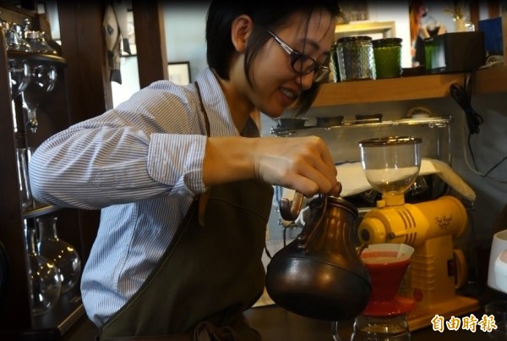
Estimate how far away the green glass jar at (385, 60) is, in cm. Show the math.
Edges: (387, 37), (387, 78)
Actual size ≈ 11.1 cm
Size in pixels = 78 - 37 = 41 px
Focal length ≈ 580 px
Distance from the camera = focal length · actual size / size in pixels = 580 · 11.1 / 41 = 157.0 cm
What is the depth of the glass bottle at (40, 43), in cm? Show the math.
Edges: (25, 32), (57, 54)
Actual size ≈ 9.8 cm
Size in pixels = √((57 - 25)² + (54 - 32)²) = 39 px
Distance from the camera = focal length · actual size / size in pixels = 580 · 9.8 / 39 = 145.7 cm
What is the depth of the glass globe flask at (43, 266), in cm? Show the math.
Edges: (32, 227), (40, 314)
Actual size ≈ 22.3 cm
Size in pixels = √((40 - 32)² + (314 - 227)²) = 87 px
Distance from the camera = focal length · actual size / size in pixels = 580 · 22.3 / 87 = 148.7 cm
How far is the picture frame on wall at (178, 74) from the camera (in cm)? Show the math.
Edges: (167, 73), (190, 73)
Actual size ≈ 13.3 cm
Size in pixels = 190 - 167 = 23 px
Distance from the camera = focal length · actual size / size in pixels = 580 · 13.3 / 23 = 335.4 cm
